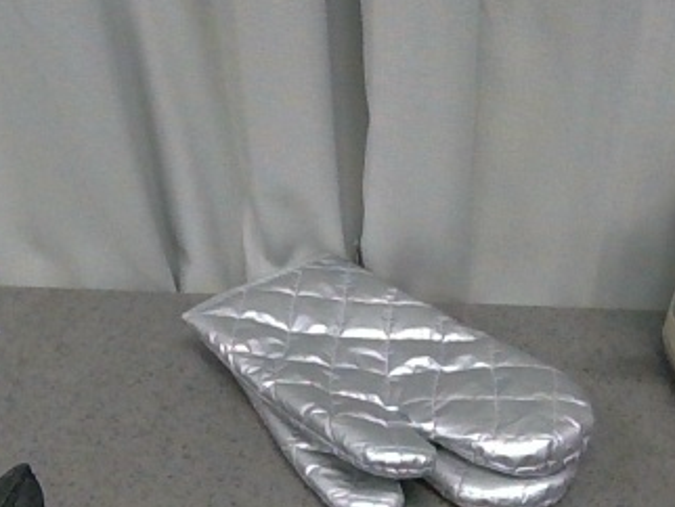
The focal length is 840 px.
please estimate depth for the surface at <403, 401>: The surface at <403, 401> sits 52.7 centimeters from the camera.
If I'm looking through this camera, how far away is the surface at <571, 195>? The camera is separated from the surface at <571, 195> by 66.3 centimeters.
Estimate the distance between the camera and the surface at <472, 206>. The estimated depth of the surface at <472, 206> from the camera is 66.8 centimeters.
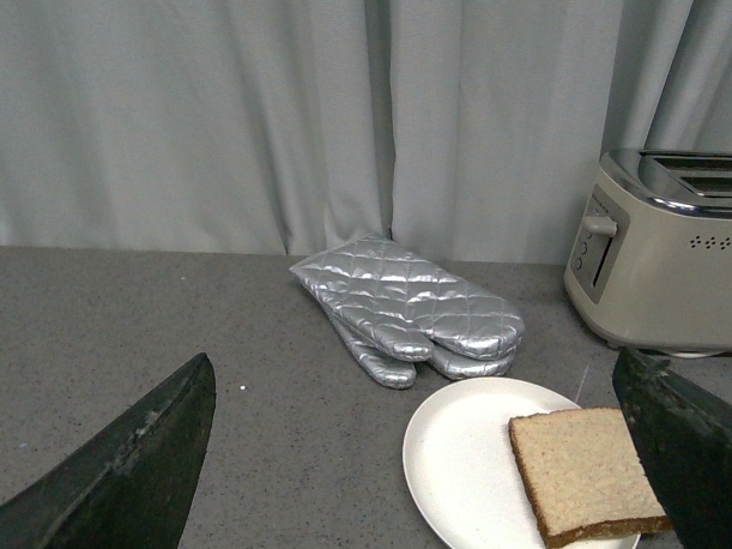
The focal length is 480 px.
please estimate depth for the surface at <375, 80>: The surface at <375, 80> sits 57.4 centimeters from the camera.
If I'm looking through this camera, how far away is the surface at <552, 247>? The camera is separated from the surface at <552, 247> by 68.0 centimeters.
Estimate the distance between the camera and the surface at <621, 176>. The estimated depth of the surface at <621, 176> from the camera is 49.0 centimeters.
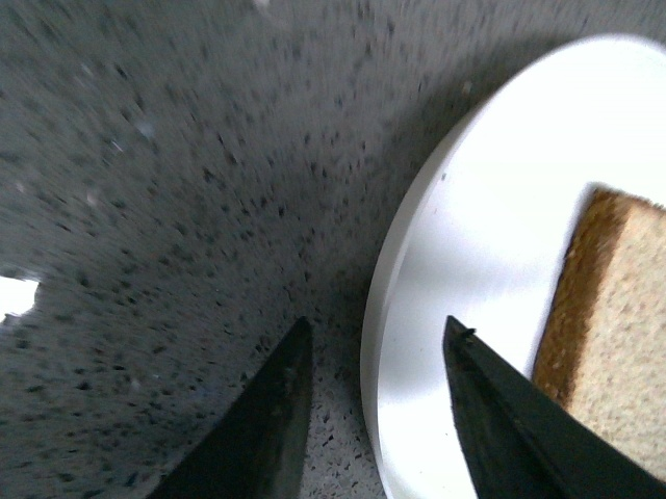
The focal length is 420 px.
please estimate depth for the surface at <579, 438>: The surface at <579, 438> sits 6.3 centimeters from the camera.
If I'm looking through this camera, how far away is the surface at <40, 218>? The camera is separated from the surface at <40, 218> by 8.1 centimeters.
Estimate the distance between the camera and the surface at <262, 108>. The estimated depth of the surface at <262, 108> from the camera is 9.9 centimeters.
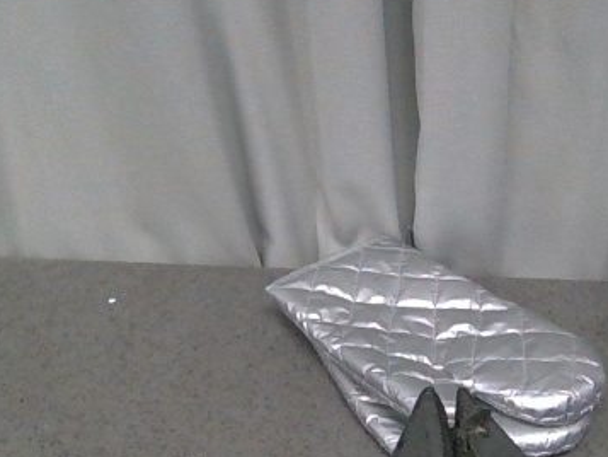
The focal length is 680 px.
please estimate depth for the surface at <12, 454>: The surface at <12, 454> sits 48.2 centimeters from the camera.
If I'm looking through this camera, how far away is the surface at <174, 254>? The camera is separated from the surface at <174, 254> by 70.8 centimeters.
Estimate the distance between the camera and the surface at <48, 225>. The estimated depth of the surface at <48, 225> from the camera is 71.2 centimeters.
